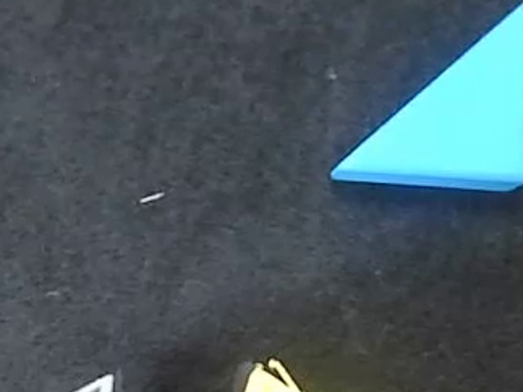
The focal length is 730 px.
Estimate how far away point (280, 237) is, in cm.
13.6
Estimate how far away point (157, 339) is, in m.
0.135
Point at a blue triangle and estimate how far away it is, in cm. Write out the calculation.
Pixel: (463, 119)
Edges: (428, 84), (517, 187)
Size in pixels = sqrt((517 - 428)^2 + (187 - 84)^2) = 136 px
Real size ≈ 2.4 cm
Distance from the camera = focal length * real size / size in pixels = 730 * 2.4 / 136 = 12.9 cm
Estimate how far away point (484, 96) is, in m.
0.129
